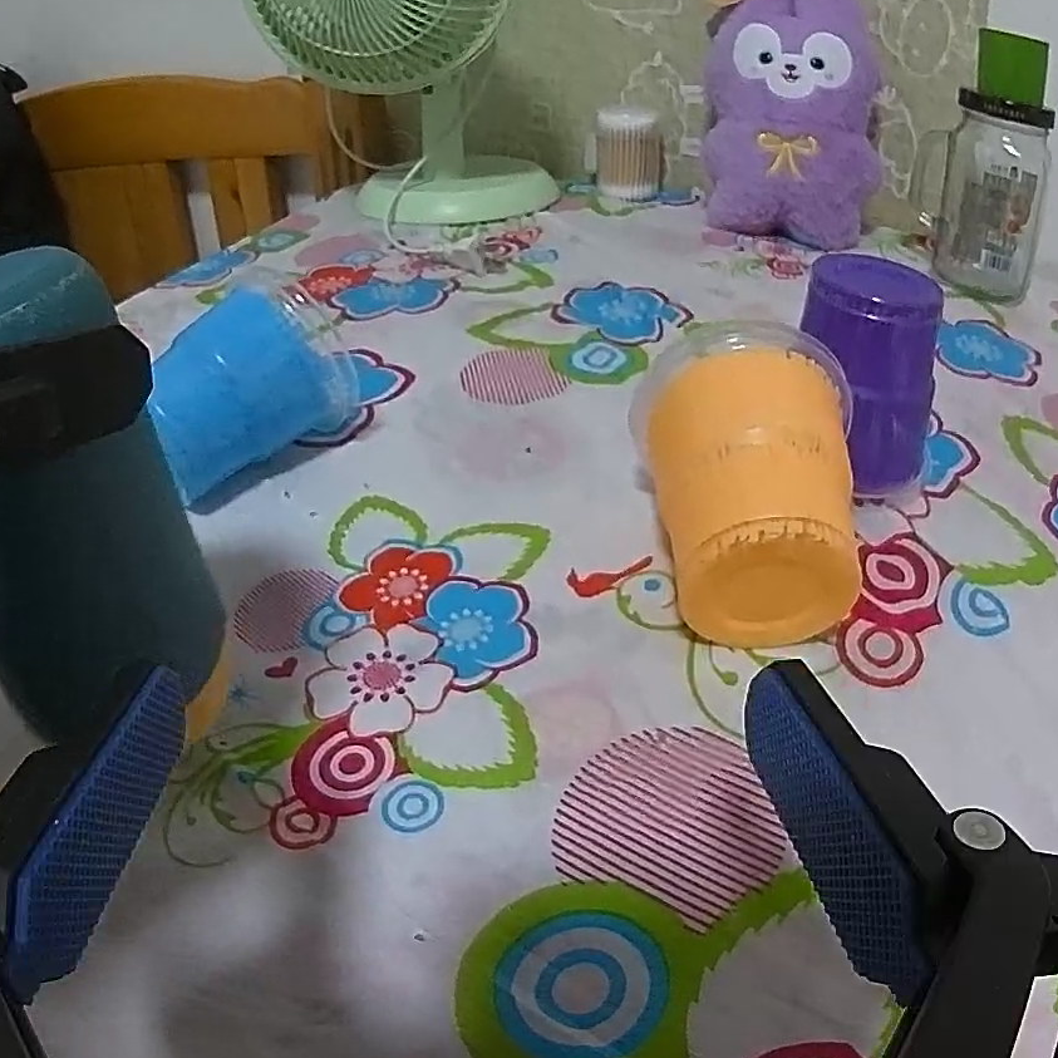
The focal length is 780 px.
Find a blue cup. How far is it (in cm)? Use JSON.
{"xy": [256, 373], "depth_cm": 27.7}
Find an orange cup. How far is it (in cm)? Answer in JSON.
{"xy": [737, 418], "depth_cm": 20.9}
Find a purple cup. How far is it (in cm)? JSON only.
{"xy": [877, 310], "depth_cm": 23.5}
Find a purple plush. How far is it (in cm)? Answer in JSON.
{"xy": [793, 72], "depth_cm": 47.0}
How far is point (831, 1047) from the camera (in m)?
0.113
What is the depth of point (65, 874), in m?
0.069
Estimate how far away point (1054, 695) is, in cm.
17.8
